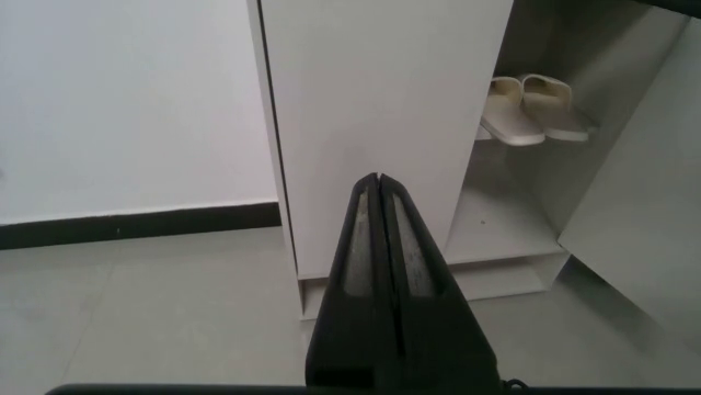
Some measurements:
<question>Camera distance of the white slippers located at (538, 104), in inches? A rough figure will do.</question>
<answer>22 inches.</answer>
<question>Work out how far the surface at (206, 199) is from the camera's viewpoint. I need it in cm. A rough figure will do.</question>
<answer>80 centimeters.</answer>
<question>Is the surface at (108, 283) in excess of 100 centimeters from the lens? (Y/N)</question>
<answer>N.</answer>
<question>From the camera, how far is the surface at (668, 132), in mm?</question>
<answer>456 millimeters.</answer>
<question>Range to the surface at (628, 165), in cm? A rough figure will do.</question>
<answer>51 centimeters.</answer>
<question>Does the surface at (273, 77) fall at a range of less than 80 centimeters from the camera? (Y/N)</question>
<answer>Y.</answer>
